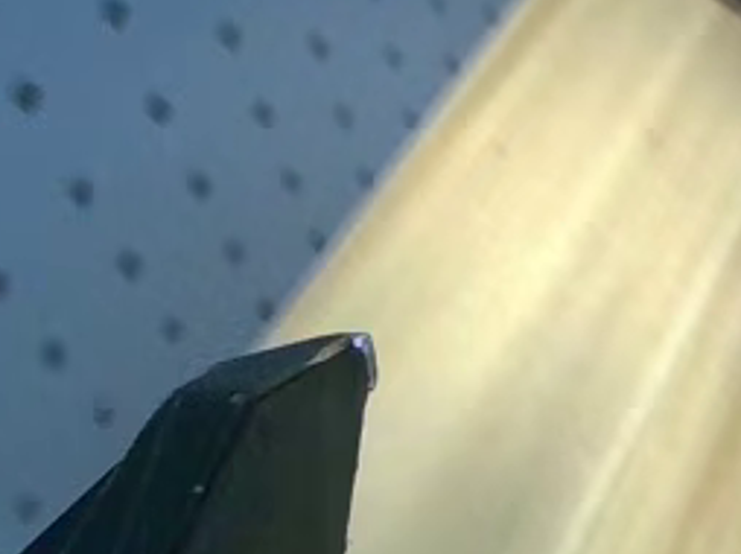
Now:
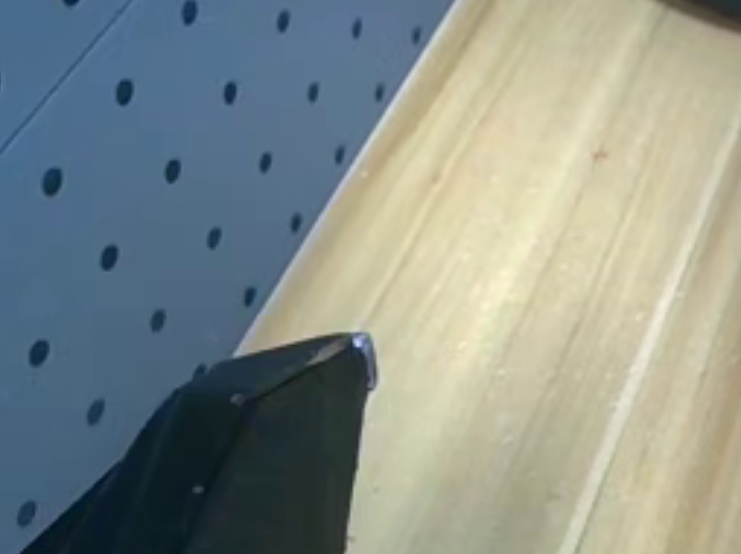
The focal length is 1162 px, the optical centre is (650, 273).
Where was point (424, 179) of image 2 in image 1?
[488, 150]
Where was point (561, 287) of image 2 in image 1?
[609, 258]
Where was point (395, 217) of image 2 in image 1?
[458, 182]
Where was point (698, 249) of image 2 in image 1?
[740, 234]
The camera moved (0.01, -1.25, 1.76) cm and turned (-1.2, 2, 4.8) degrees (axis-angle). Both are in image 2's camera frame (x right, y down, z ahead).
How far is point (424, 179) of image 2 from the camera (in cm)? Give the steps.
Match in image 1: (488, 150)
Lens distortion: small
With the camera's turn undone = (488, 150) rotated by (1.2, -2, -4.8) degrees = (435, 140)
Shift in y = 140 - 179 = -39 px
Pixels from centre = 140 - 273 = -133 px
Depth = (focal length * move down - pixels from centre * move ahead) / shift = (1162 * (-1.25) - (-133) * 1.76) / (-39) = (-1452.5 - (-234.08)) / (-39) = -1218.42 / (-39) = 31.2 cm
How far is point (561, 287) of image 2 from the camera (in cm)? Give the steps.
Match in image 1: (609, 258)
Lens distortion: small
With the camera's turn undone = (609, 258) rotated by (1.2, -2, -4.8) degrees = (566, 239)
Shift in y = 239 - 287 = -48 px
Pixels from centre = 239 - 273 = -34 px
Depth = (focal length * move down - pixels from centre * move ahead) / shift = (1162 * (-1.25) - (-34) * 1.76) / (-48) = (-1452.5 - (-59.84)) / (-48) = -1392.66 / (-48) = 29.0 cm
